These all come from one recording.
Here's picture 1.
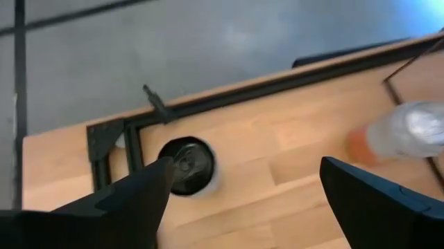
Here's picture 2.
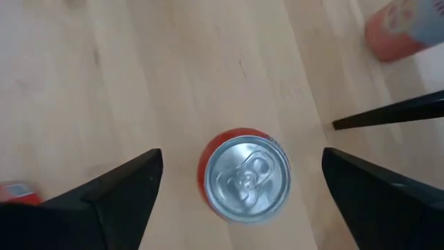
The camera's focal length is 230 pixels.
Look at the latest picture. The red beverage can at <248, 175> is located 3.0 centimetres from the end effector's fingertips.
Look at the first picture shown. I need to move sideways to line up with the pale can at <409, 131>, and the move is 19.3 centimetres right.
